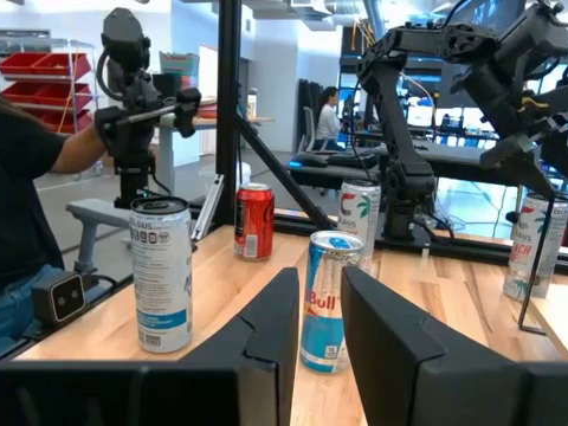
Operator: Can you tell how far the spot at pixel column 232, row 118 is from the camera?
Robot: 752 millimetres
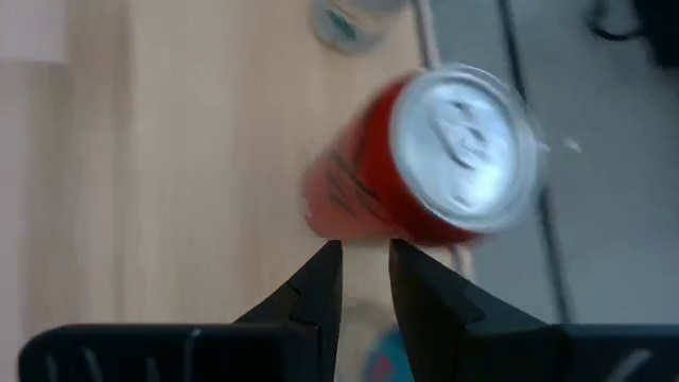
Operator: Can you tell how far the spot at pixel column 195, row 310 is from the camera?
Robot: 192 millimetres
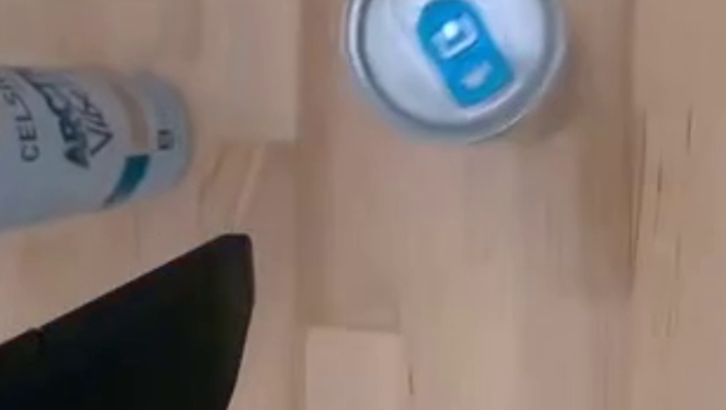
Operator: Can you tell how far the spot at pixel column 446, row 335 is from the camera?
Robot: 314 millimetres
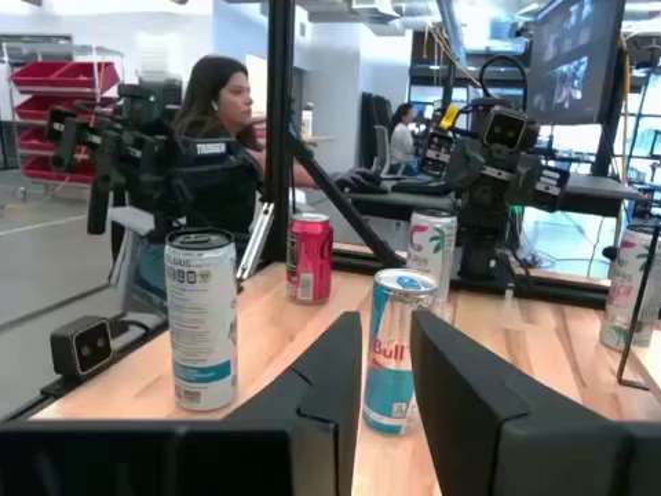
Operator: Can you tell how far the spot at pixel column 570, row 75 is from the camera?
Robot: 1065 millimetres
